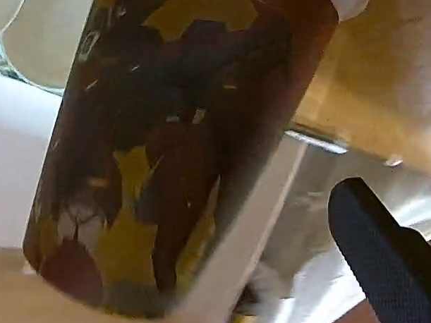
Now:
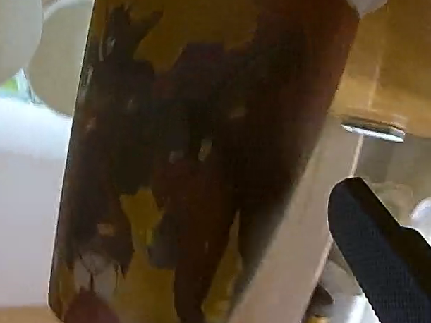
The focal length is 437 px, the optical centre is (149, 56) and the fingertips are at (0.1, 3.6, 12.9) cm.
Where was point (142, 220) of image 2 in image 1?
[133, 176]
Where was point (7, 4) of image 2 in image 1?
out of view
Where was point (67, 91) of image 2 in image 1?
[40, 58]
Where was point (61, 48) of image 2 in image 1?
[38, 17]
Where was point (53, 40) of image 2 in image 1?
[30, 8]
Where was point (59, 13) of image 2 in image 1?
out of view
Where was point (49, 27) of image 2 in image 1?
out of view
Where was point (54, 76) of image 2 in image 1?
[29, 43]
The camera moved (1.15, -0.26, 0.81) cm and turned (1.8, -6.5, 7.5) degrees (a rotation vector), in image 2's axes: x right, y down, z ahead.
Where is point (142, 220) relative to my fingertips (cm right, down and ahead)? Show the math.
Match in image 1: (133, 176)
Lens distortion: small
With the camera's turn undone = (133, 176) rotated by (-1.8, 6.5, -7.5) degrees = (200, 189)
Shift in x = 200 − 142 = 58 px
Pixels from centre = 200 − 149 = 51 px
Depth = (focal length × move right − pixels from centre × move ahead) / shift = (437 × 1.15 − 51 × 0.81) / 58 = (502.55 − 41.31) / 58 = 461.24 / 58 = 8.0 cm
Right of the camera = (x − centre x) × depth / focal length = (142 − 149) × 8.0 / 437 = -0.1 cm
Down from the camera = (y − centre y) × depth / focal length = (220 − 56) × 8.0 / 437 = 3.0 cm
Offset = (right, down, depth) − fingertips = (-0.1, 3.0, 8.0) − (0.1, 3.6, 12.9) = (-0.2, -0.6, -4.9) cm
Between the fingers? maybe
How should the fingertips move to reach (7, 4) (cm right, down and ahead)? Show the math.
Match in image 1: out of view, so can't triangulate
Estimated depth ≈ 19.5 cm
Right of the camera ≈ -6.6 cm
Down from the camera ≈ -2.4 cm
Offset = (right, down, depth) − fingertips = (-6.6, -2.4, 19.5) − (0.1, 3.6, 12.9) = (-6.7, -6.0, 6.6) cm
Between the fingers? no
